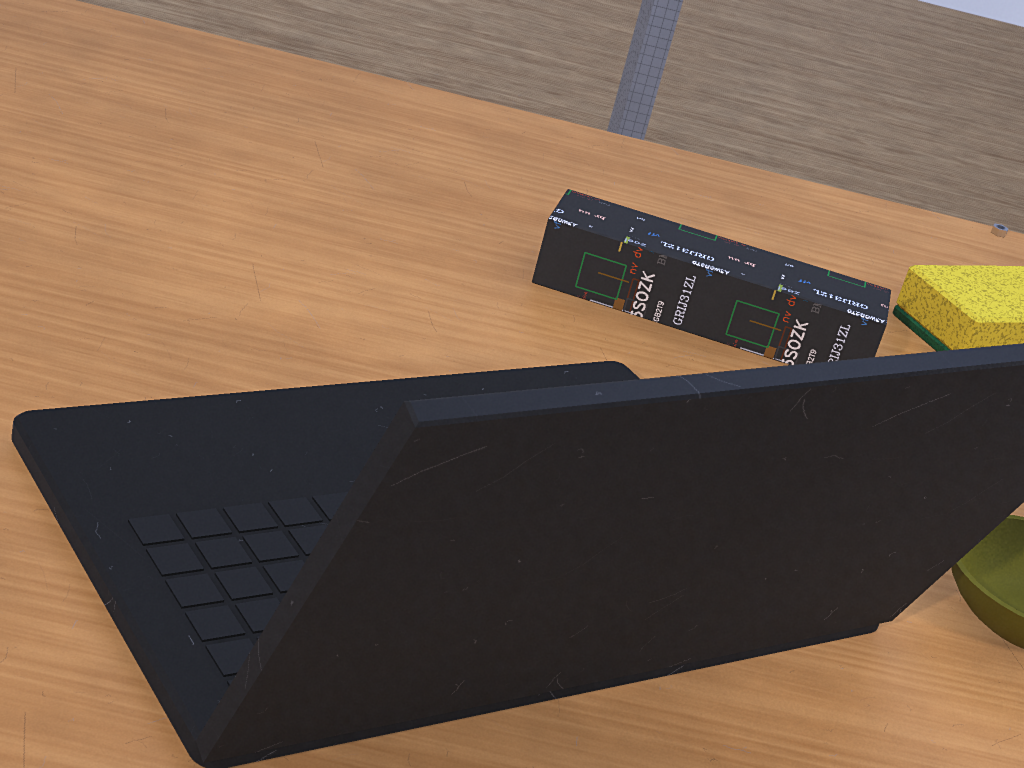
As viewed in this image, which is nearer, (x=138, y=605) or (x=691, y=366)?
(x=138, y=605)

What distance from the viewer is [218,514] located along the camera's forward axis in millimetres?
673

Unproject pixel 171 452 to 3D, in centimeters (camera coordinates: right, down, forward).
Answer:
(-13.5, 2.7, 70.4)

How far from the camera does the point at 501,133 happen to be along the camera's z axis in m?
1.134

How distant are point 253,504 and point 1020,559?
341 millimetres

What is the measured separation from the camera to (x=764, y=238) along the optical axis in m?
1.080

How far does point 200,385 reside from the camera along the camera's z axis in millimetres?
778

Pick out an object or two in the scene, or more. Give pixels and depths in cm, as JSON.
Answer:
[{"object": "laptop", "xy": [515, 530], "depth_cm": 50.6}]

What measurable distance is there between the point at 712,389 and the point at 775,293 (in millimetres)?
445

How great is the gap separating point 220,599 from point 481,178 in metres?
0.484

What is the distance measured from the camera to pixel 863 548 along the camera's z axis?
2.087ft

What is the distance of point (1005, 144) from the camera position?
13.863 ft

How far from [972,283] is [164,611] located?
561 mm

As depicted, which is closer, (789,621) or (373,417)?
(789,621)

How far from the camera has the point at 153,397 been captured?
760 mm

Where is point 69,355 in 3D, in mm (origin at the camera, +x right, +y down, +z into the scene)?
(-193, -12, 774)

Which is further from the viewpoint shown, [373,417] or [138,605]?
[373,417]

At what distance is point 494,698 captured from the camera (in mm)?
617
